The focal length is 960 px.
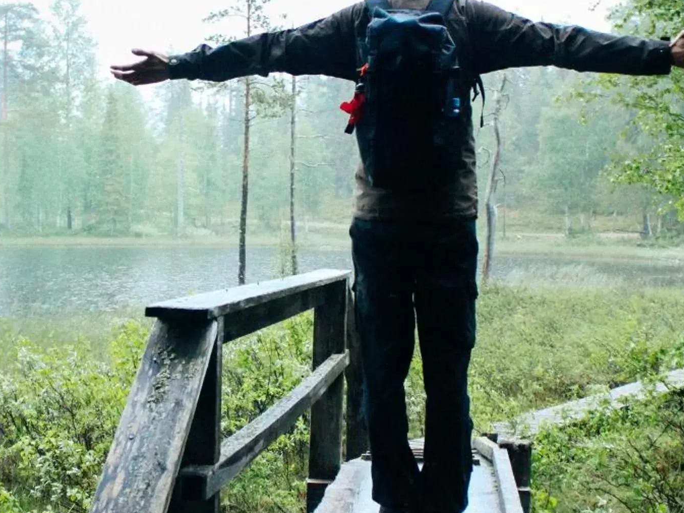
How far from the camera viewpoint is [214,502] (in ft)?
8.18

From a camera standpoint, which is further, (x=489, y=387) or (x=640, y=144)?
(x=640, y=144)

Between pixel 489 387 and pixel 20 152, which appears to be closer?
pixel 489 387

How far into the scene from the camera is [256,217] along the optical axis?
43711 millimetres

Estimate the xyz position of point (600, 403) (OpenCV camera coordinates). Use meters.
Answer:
(2.17, 1.24, 8.20)

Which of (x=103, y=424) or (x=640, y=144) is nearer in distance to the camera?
(x=103, y=424)

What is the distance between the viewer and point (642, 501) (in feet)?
24.3

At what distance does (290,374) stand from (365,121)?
4675mm

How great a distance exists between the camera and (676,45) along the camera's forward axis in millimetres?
2928

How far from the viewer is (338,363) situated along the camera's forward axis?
4.77m

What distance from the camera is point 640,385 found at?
9.01 metres

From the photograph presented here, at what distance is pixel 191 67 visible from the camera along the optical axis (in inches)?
121

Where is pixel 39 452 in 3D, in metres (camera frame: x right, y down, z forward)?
(-2.41, 1.57, 7.52)

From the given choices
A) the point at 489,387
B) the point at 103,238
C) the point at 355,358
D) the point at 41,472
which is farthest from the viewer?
the point at 103,238

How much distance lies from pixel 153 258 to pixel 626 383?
22927mm

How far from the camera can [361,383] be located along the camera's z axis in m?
5.17

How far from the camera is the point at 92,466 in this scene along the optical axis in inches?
265

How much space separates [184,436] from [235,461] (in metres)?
0.77

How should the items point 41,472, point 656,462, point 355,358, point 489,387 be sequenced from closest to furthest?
point 355,358, point 41,472, point 656,462, point 489,387

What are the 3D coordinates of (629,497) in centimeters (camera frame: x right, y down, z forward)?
(223, 188, 756)

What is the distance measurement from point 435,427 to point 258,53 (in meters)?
1.32

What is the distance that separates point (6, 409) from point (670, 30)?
20.9 feet

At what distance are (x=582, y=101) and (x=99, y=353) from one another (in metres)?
8.65
